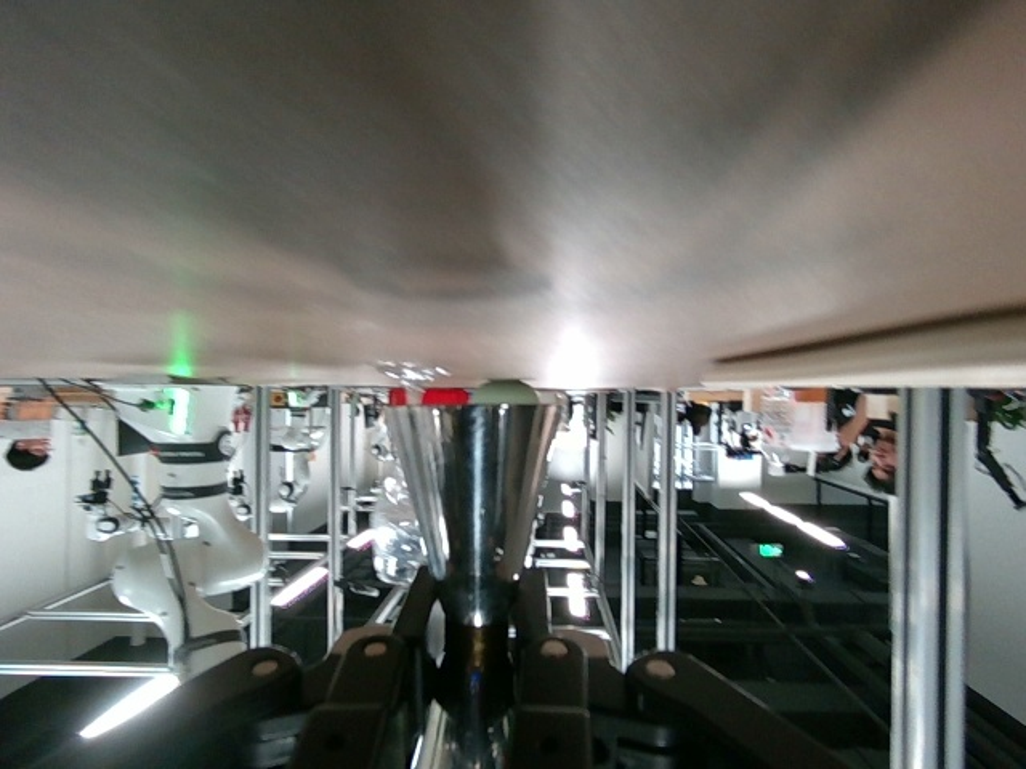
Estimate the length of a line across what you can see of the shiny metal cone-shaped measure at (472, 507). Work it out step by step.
Real size ≈ 4.7 cm
Edges: (472, 406), (472, 624)
Size in pixels = 624 − 406 = 218 px
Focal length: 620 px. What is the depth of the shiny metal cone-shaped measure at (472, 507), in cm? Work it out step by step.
Distance = focal length × real size ÷ size in pixels = 620 × 4.7 ÷ 218 = 13.4 cm
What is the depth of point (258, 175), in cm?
6.6
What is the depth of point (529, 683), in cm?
10.5
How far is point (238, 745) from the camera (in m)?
0.103
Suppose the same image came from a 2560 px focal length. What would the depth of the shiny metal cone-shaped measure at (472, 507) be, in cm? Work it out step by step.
Distance = focal length × real size ÷ size in pixels = 2560 × 4.7 ÷ 218 = 55.2 cm
